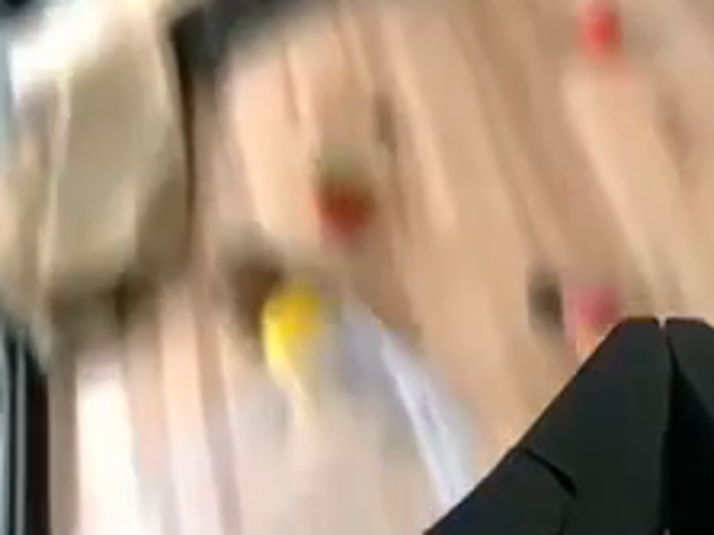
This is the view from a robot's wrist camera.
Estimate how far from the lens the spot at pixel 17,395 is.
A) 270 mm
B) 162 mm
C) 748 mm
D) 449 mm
C
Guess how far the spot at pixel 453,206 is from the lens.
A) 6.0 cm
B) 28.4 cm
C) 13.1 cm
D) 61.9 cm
D
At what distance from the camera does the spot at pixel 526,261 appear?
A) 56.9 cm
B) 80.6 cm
A
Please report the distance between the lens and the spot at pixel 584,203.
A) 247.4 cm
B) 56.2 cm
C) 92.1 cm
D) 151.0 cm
B
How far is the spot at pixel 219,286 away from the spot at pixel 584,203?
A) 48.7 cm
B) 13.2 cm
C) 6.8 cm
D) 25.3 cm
D
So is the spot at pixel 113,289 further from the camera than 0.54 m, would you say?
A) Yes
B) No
A
